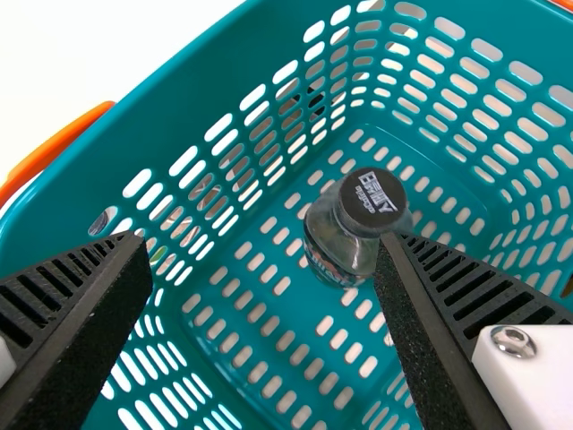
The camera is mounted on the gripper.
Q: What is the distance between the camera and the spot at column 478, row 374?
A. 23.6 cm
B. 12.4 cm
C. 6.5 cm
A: C. 6.5 cm
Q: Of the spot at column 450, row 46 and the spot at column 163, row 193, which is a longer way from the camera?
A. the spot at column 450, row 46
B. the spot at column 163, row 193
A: A. the spot at column 450, row 46
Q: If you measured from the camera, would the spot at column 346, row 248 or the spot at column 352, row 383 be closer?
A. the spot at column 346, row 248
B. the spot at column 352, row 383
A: A. the spot at column 346, row 248
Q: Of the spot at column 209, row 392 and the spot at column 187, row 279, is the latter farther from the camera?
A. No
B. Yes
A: B. Yes
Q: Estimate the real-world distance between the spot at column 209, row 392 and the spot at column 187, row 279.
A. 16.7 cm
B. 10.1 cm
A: B. 10.1 cm
